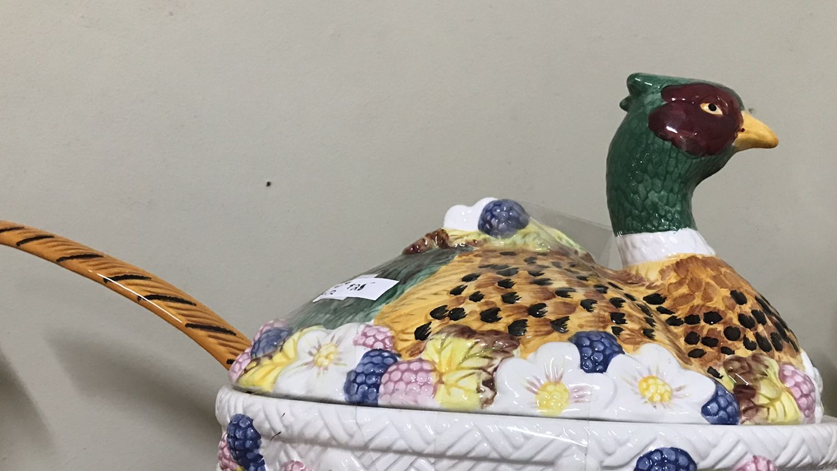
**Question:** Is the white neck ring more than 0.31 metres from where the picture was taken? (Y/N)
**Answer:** Y

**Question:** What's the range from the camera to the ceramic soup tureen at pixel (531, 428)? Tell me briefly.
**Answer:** The depth is 0.545 metres.

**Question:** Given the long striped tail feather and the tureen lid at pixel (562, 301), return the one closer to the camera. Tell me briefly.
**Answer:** The closer one is the tureen lid.

